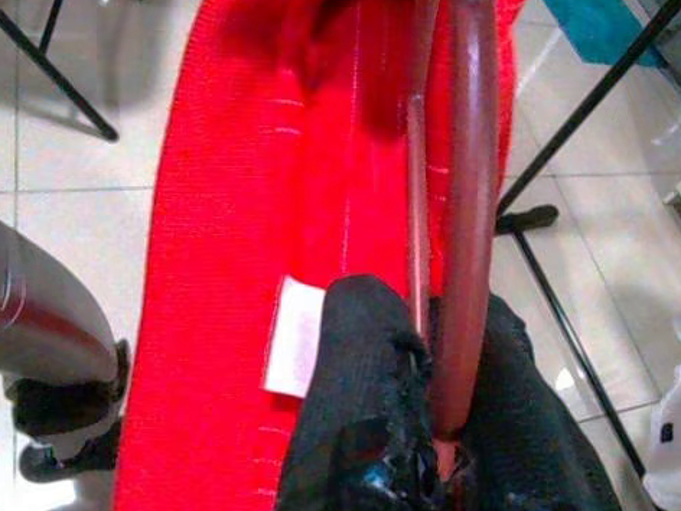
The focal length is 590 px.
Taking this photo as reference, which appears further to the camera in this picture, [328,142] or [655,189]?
[655,189]

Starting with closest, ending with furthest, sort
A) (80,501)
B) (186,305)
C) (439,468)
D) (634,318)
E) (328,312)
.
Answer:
(439,468) → (328,312) → (186,305) → (80,501) → (634,318)

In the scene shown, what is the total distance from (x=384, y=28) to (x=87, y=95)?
105.8cm

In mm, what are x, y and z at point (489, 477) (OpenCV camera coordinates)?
(15, 22, 58)

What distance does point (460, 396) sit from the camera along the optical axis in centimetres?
6.2

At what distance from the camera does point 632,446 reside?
0.990 metres

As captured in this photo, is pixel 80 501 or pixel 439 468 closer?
pixel 439 468

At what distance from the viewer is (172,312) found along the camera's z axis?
13.3 centimetres

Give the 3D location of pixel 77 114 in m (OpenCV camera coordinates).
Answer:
(-0.466, -0.250, 1.055)

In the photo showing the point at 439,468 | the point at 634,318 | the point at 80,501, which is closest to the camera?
the point at 439,468

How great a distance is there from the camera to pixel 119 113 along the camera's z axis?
3.546ft

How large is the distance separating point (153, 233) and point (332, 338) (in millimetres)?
80

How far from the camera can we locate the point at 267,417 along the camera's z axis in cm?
12.4

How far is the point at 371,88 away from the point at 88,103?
1.052m

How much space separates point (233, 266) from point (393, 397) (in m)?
0.085

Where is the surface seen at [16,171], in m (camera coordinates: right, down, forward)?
(-0.524, -0.137, 0.968)

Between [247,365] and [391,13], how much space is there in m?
0.103

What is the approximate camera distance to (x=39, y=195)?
0.959 meters

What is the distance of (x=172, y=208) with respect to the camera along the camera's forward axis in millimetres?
143

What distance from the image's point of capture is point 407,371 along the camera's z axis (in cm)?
6.7

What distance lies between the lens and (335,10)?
0.532 ft

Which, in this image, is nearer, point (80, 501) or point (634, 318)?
point (80, 501)
